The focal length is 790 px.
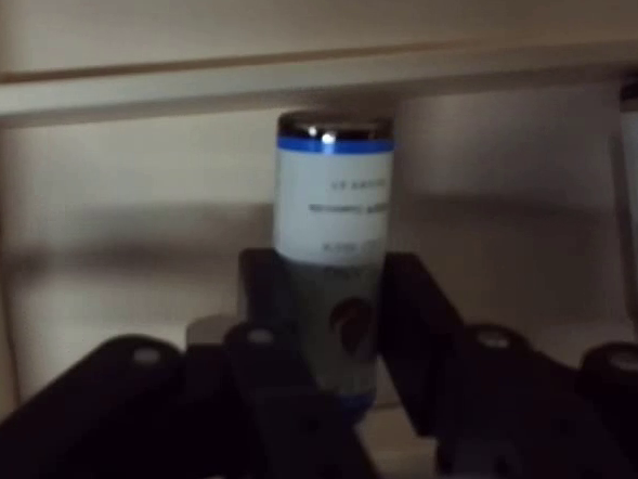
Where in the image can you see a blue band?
(334, 146)

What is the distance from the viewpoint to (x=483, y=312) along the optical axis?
221mm

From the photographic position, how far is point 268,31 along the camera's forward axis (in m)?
0.198

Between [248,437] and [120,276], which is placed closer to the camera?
[248,437]

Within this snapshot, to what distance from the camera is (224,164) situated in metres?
0.200

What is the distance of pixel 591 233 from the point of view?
8.83 inches

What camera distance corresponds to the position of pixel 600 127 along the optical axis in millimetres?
220

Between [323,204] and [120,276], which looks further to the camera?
[120,276]

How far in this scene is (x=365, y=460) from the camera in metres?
0.094

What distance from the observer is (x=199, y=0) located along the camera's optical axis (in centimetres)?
19.3

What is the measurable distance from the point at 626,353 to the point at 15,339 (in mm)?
140

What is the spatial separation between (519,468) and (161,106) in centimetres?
12.0

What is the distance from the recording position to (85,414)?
0.102 metres

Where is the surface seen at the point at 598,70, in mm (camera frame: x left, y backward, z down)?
(-66, -205, -41)

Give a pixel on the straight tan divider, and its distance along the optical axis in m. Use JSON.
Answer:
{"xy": [197, 86], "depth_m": 0.182}

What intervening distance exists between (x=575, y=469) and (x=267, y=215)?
120 millimetres

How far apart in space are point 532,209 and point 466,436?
0.109 metres

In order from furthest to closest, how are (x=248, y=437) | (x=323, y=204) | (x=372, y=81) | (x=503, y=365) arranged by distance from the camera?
(x=372, y=81), (x=323, y=204), (x=503, y=365), (x=248, y=437)

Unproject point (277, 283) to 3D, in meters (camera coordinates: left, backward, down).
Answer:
(0.008, -0.152, 0.008)
